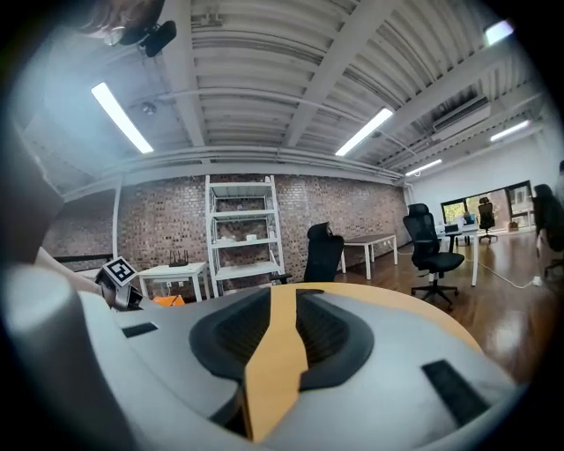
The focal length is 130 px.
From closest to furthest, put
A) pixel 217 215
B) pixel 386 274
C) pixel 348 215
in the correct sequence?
pixel 217 215 → pixel 386 274 → pixel 348 215

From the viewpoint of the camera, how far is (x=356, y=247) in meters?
3.09

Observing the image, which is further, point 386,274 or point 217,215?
point 386,274

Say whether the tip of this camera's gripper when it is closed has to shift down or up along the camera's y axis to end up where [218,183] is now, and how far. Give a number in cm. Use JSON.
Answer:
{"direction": "up", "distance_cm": 61.2}

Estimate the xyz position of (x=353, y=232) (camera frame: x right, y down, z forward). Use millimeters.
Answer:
(1764, 211, 3099)

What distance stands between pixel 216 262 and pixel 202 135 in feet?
6.81

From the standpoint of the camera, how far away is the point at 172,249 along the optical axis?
2.00 meters

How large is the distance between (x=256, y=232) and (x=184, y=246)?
134.1 centimetres

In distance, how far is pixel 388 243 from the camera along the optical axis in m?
3.49

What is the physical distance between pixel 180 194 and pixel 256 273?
206.2 centimetres

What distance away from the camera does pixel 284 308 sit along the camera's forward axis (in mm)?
513

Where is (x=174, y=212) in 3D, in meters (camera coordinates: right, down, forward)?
(-2.001, -0.219, 2.095)

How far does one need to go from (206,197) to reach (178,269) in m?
1.03

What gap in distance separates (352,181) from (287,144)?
2.14m

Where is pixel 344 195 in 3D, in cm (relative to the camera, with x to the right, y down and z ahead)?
(155.3, -74.5, 318.0)

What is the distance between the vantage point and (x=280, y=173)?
2.71m

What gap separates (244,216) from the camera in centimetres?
209.4

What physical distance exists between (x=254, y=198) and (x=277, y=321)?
7.519 ft

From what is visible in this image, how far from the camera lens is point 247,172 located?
8.263 ft

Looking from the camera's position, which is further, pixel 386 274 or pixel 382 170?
pixel 382 170

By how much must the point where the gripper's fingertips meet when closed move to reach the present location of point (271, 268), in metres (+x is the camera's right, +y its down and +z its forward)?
(-0.147, 0.568, 1.739)

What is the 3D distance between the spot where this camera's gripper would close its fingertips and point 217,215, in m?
1.76

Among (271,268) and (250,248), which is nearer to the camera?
(271,268)

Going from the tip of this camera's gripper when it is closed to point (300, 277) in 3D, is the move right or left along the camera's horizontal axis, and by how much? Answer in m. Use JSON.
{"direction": "right", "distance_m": 0.346}

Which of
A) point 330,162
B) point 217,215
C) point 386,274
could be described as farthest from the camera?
point 330,162

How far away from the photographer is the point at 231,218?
2220 mm

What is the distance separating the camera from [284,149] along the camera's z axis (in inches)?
86.35
